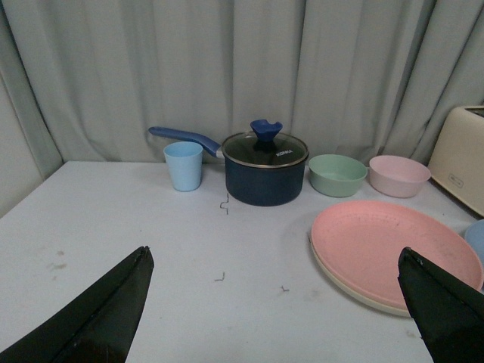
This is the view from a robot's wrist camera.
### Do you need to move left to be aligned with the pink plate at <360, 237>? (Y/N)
N.

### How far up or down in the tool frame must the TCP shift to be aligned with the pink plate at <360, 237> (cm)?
24.7 centimeters down.

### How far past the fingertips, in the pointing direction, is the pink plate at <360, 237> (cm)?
30.2 centimeters forward.

